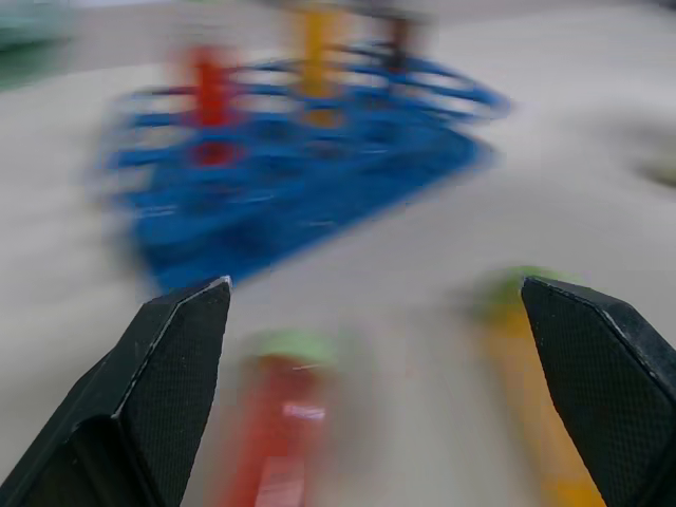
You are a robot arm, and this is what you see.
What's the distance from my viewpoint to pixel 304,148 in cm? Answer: Approx. 23.4 cm.
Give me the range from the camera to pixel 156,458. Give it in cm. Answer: Approx. 6.4 cm.
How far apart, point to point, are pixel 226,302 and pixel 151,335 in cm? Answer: Approx. 3.3 cm.
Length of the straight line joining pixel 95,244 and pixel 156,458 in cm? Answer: Approx. 19.3 cm.
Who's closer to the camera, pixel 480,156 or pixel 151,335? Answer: Pixel 151,335.
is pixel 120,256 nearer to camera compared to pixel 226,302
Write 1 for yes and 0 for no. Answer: 0
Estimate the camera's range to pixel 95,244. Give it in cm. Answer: Approx. 22.2 cm.
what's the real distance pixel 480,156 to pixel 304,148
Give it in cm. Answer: Approx. 14.5 cm.
